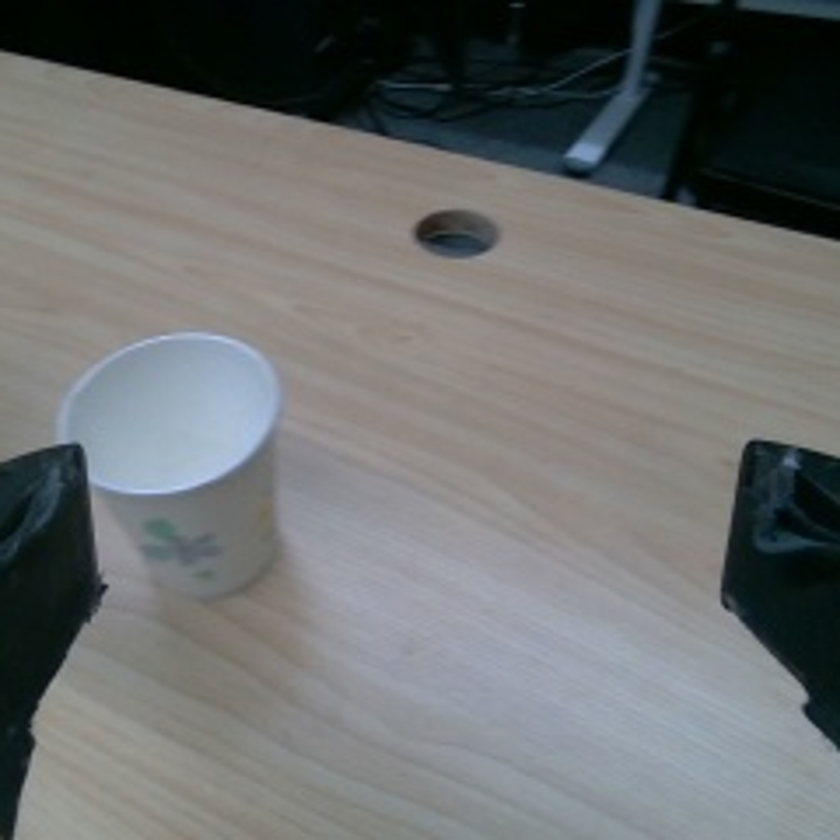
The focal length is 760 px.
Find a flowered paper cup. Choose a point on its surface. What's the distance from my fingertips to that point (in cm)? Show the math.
Where the fingertips would meet: pixel (401, 464), depth: about 11.2 cm
Flowered paper cup: pixel (169, 411), depth: about 27.9 cm
Forward = object depth - fingertip depth = 27.9 - 11.2 = 16.7 cm
Right of the fingertips: about -7.2 cm
Down from the fingertips: about -0.9 cm
Straight-line distance = sqrt(forward^2 + right^2 + down^2) = sqrt(16.7^2 + (-7.2)^2 + (-0.9)^2) = 18.2 cm
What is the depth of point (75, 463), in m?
0.09
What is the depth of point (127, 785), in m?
0.25
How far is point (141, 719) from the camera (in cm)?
26.2
